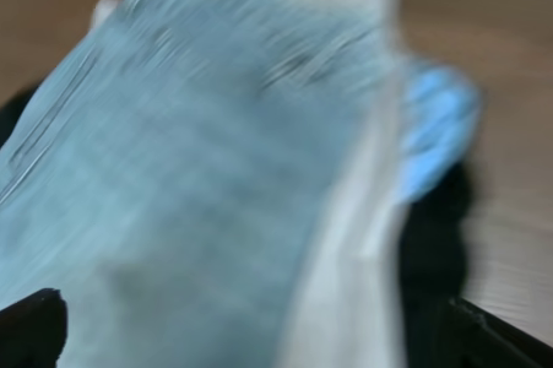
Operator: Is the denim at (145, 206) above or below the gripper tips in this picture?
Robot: Above
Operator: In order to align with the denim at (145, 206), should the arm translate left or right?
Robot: Left
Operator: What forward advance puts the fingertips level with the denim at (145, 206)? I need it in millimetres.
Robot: 153 millimetres
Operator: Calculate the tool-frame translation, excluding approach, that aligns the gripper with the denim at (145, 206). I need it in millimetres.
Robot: Left 71 millimetres and down 63 millimetres
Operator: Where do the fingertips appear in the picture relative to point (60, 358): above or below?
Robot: Above
